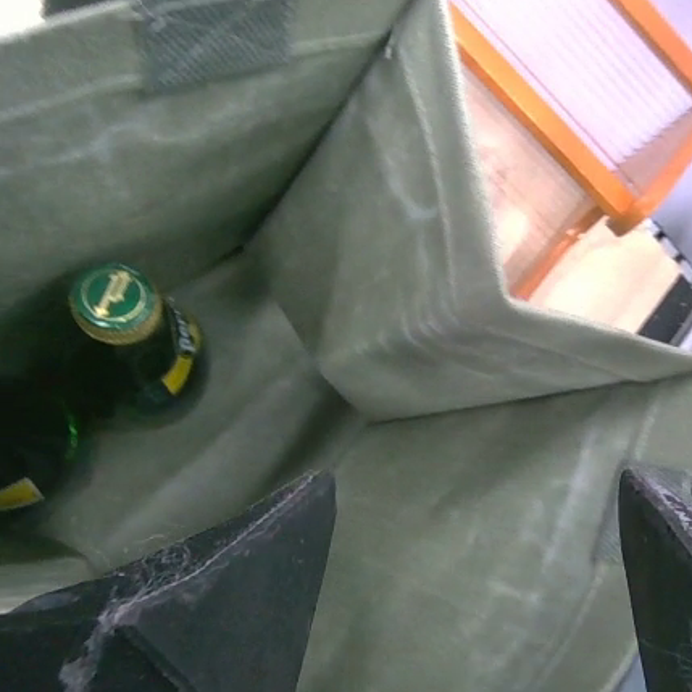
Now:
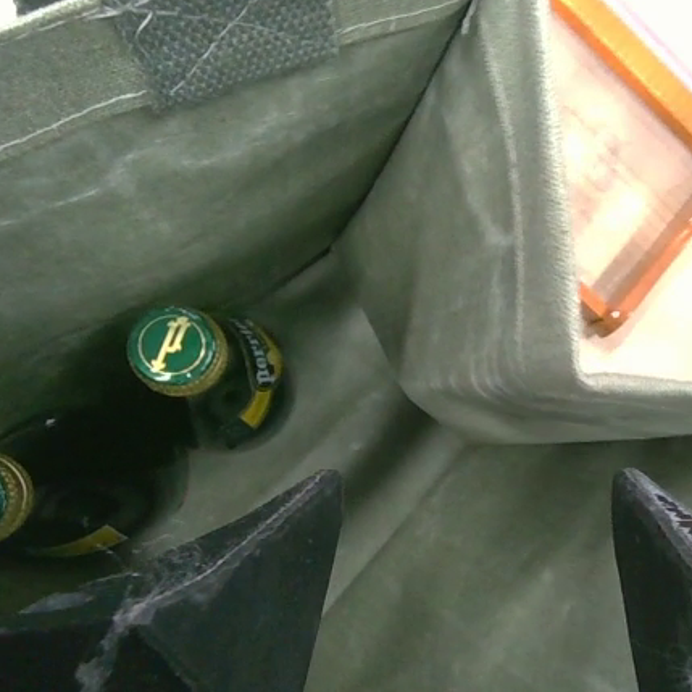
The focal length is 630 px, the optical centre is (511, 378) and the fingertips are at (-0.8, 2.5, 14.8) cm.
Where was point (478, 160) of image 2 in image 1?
[398, 155]
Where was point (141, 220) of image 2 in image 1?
[106, 186]
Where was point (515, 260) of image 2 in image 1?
[441, 226]
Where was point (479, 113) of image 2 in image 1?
[399, 119]
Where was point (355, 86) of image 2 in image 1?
[296, 89]
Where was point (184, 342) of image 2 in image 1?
[125, 293]
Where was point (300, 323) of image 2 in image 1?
[213, 313]
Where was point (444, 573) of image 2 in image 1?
[359, 527]
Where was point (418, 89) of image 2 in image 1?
[340, 100]
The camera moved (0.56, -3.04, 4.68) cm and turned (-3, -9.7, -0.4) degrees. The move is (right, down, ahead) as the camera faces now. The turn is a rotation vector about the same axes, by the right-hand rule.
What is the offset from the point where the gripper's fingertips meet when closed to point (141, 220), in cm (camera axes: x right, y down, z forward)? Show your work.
Same point in image 1: (106, 186)
Lens distortion: small
With the camera's turn undone = (106, 186) rotated by (3, 9.7, 0.4) degrees = (239, 165)
Parallax in x = 239 − 141 = 98 px
Pixels from centre = 239 − 511 = -272 px
Depth = (focal length × move right − pixels from centre × move ahead) ÷ parallax = (630 × 0.56 − (-272) × 4.68) ÷ 98 = (352.8 − (-1272.96)) ÷ 98 = 1625.76 ÷ 98 = 16.6 cm
Right of the camera = (x − centre x) × depth ÷ focal length = (141 − 511) × 16.6 ÷ 630 = -9.7 cm
Down from the camera = (y − centre y) × depth ÷ focal length = (220 − 378) × 16.6 ÷ 630 = -4.2 cm
From the fingertips = (right, down, depth) − fingertips = (-9.7, -4.2, 16.6) − (-0.8, 2.5, 14.8) = (-8.9, -6.7, 1.8) cm
Between the fingers? no
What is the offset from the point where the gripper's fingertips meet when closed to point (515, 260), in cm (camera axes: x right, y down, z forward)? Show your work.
Same point in image 1: (441, 226)
Lens distortion: small
With the camera's turn undone = (441, 226) rotated by (3, 9.7, 0.4) degrees = (549, 191)
Parallax in y = 191 − 260 = -69 px
Pixels from centre = 191 − 378 = -187 px
Depth = (focal length × move down − pixels from centre × move ahead) ÷ parallax = (630 × (-3.04) − (-187) × 4.68) ÷ (-69) = (-1915.2 − (-875.16)) ÷ (-69) = -1040.04 ÷ (-69) = 15.1 cm
Right of the camera = (x − centre x) × depth ÷ focal length = (515 − 511) × 15.1 ÷ 630 = 0.1 cm
Down from the camera = (y − centre y) × depth ÷ focal length = (260 − 378) × 15.1 ÷ 630 = -2.8 cm
From the fingertips = (right, down, depth) − fingertips = (0.1, -2.8, 15.1) − (-0.8, 2.5, 14.8) = (0.9, -5.3, 0.3) cm
Between the fingers? no
